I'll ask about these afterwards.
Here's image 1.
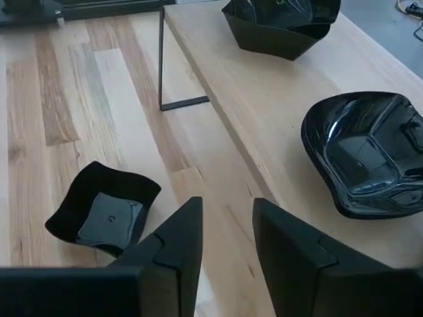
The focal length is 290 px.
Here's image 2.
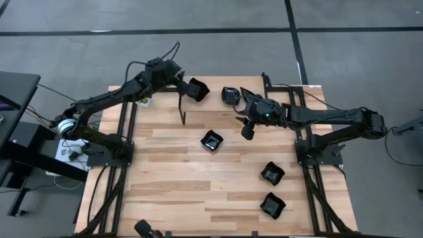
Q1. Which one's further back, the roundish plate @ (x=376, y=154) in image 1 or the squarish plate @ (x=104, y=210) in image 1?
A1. The squarish plate

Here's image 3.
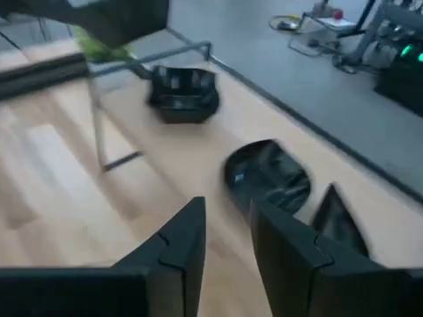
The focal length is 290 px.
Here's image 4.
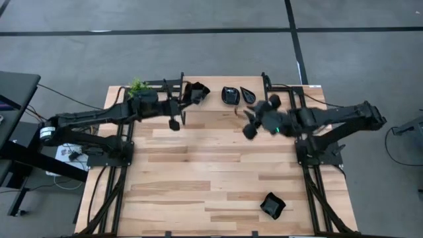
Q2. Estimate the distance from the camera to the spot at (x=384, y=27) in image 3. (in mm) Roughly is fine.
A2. 2328 mm

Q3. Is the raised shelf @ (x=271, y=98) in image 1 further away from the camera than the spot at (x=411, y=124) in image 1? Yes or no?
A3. Yes

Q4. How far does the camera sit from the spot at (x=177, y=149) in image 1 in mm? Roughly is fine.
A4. 370 mm

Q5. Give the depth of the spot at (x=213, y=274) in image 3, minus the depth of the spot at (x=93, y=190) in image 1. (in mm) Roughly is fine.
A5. 82 mm

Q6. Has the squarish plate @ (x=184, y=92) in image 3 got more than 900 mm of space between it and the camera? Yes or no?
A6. No

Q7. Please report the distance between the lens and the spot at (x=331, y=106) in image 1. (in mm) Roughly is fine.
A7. 187 mm

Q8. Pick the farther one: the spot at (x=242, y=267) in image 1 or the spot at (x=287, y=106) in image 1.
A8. The spot at (x=242, y=267) in image 1

